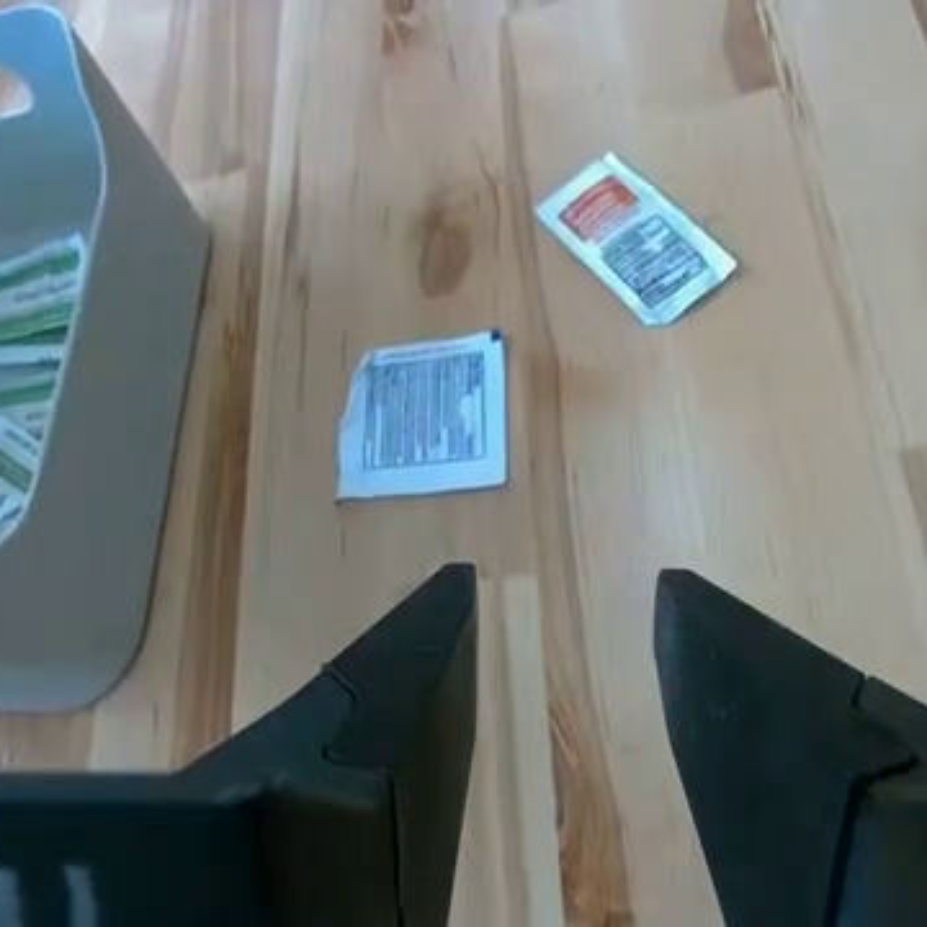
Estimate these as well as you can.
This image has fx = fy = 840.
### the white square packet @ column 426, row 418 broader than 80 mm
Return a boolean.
false

